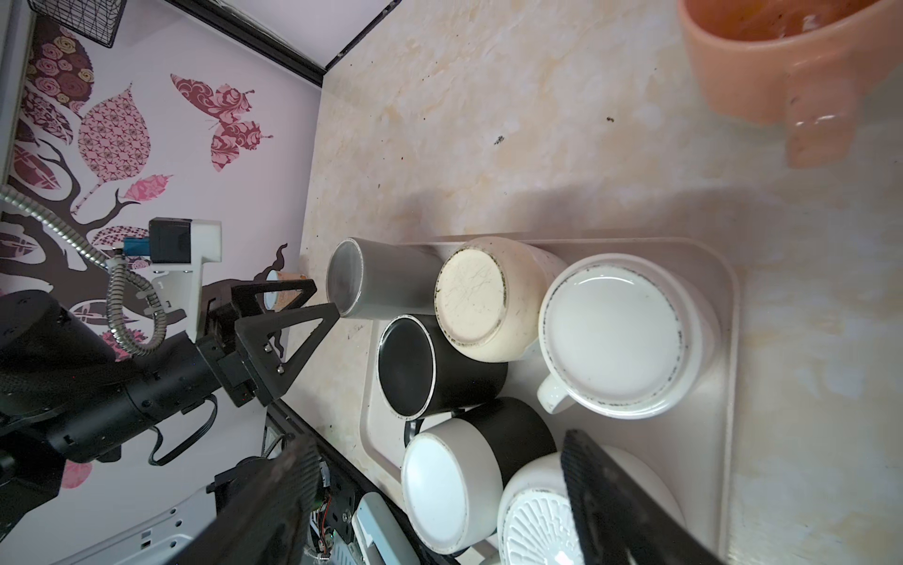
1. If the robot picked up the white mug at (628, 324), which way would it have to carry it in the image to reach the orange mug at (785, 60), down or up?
up
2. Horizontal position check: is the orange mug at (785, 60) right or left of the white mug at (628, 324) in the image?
right
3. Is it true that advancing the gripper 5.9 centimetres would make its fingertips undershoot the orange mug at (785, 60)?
yes
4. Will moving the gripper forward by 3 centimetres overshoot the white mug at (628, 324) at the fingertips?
no
